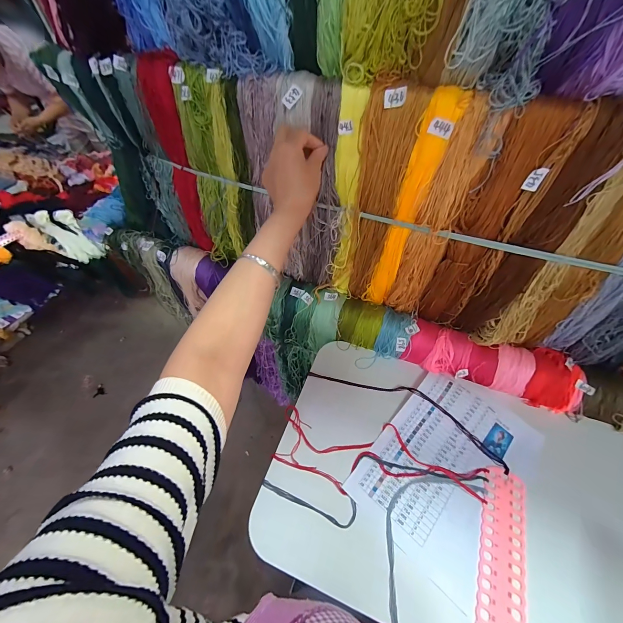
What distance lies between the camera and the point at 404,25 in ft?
1.080

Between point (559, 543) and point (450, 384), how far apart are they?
0.819ft

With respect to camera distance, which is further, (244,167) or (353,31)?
(244,167)

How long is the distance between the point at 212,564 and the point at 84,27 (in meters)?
1.505

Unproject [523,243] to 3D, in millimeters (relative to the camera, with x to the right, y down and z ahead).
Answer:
(299, -96, 412)

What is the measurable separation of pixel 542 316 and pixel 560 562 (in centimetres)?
34.6

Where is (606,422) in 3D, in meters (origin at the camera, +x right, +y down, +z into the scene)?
(0.497, 0.187, 0.492)

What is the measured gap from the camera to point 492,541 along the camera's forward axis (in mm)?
418

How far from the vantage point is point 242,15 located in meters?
0.381

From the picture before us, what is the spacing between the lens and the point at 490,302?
0.497m

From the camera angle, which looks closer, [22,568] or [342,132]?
[22,568]

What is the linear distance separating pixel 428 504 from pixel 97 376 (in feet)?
5.788

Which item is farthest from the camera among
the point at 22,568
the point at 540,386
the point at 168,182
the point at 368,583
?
the point at 168,182

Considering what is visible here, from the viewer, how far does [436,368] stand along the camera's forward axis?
546mm

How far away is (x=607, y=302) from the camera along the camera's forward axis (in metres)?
0.418

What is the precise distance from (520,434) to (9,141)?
284.4 cm

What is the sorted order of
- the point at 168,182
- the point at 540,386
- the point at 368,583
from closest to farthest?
the point at 368,583
the point at 540,386
the point at 168,182

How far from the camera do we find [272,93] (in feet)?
1.379

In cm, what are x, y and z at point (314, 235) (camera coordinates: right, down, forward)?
(0.6, -13.9, 53.2)

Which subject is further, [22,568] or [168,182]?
[168,182]

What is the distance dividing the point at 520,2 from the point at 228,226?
51.5 cm

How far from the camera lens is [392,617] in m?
0.376

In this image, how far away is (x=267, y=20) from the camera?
0.371 m
